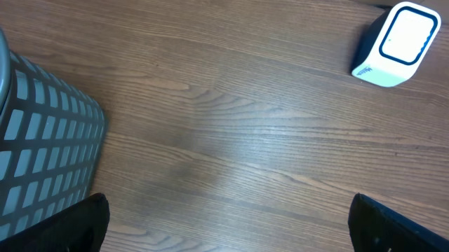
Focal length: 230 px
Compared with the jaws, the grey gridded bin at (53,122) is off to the left.
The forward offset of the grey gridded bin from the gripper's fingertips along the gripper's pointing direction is 15.1 centimetres.
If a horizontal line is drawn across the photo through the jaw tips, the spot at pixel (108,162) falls above it.
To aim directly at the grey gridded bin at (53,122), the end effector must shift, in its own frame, down.
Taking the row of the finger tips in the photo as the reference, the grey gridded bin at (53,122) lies above it.
